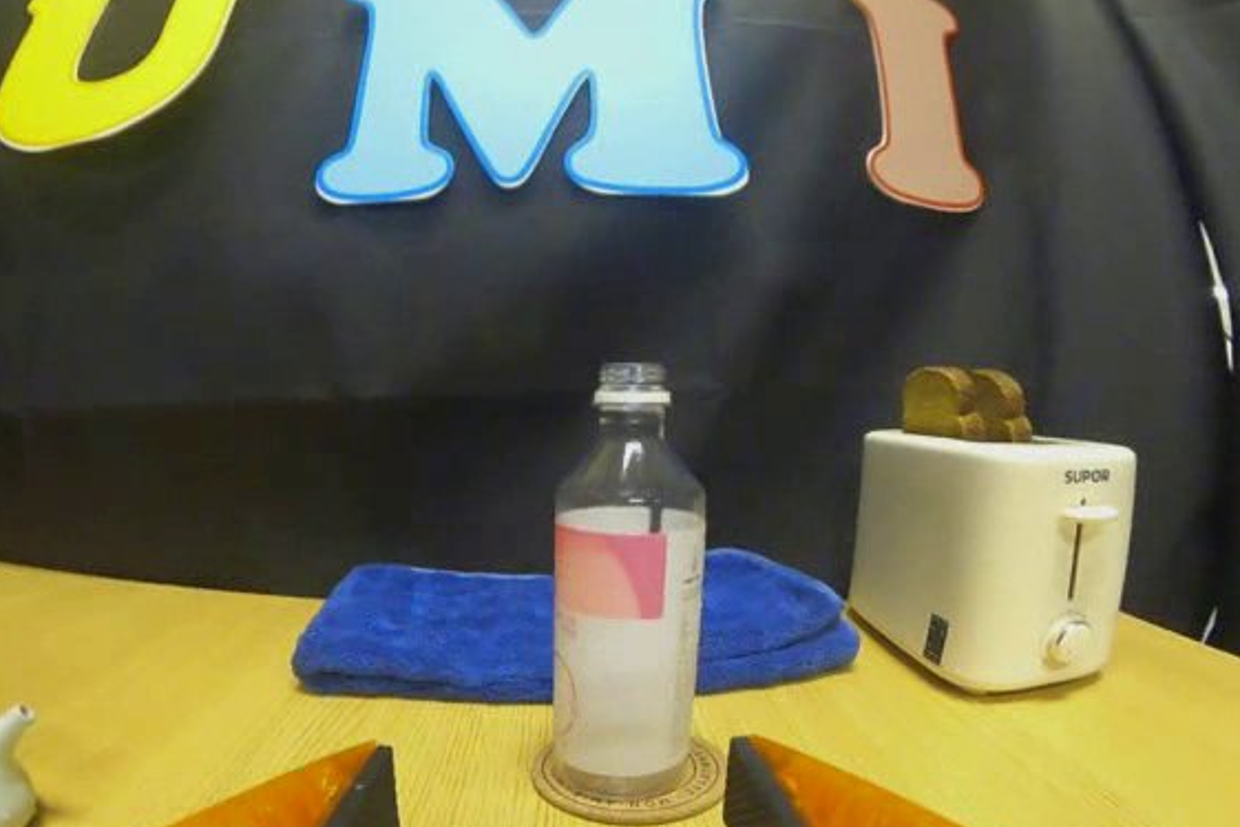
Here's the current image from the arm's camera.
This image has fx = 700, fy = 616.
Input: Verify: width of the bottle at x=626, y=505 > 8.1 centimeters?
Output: no
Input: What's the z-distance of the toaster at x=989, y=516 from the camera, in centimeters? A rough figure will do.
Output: 33 centimeters
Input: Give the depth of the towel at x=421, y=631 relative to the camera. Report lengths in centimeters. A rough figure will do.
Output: 41 centimeters
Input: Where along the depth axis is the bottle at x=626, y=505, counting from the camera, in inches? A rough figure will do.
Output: 10 inches
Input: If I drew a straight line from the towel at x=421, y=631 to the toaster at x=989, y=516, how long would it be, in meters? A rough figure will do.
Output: 0.34 meters
